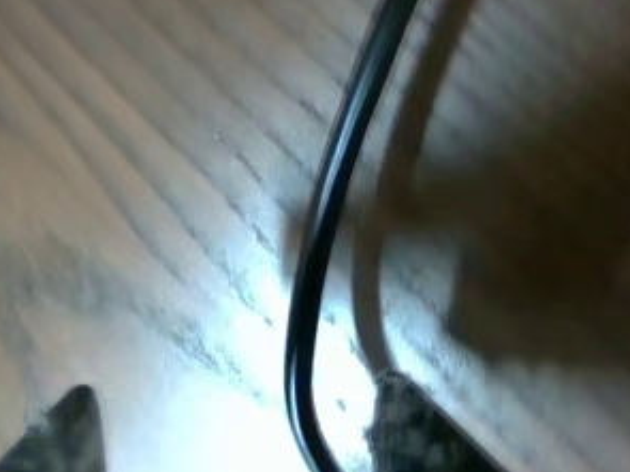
Is the surface at <323, 351> less than 30cm out from the lens? Return a boolean. Answer: true
depth from camera for the surface at <45, 462>
No need to be exact. Tell me briefly. Answer: Approximately 7cm.
Estimate the camera's range to the surface at <588, 458>. No need to be exact. Tell me briefly. Answer: Estimated at 11cm.
At what distance from the camera does the surface at <319, 447> appear? No need to be exact. Tell me briefly. Answer: Close to 13cm.
How far away from the viewer does the surface at <82, 438> sit? No need to be exact. Tell me briefly. Answer: The camera is 8cm from the surface at <82, 438>.
How far is the surface at <82, 438> from the surface at <588, 458>? No need to be exact. Tell me briefly. Answer: Somewhere around 7cm.
Please estimate how far the surface at <45, 462> lies from the surface at <319, 447>. No need to be exact. Tell me briefly. Answer: roughly 6cm
Which is nearer in depth, the surface at <261, 129> or the surface at <193, 411>? Tell me briefly. Answer: The surface at <261, 129>, I think.
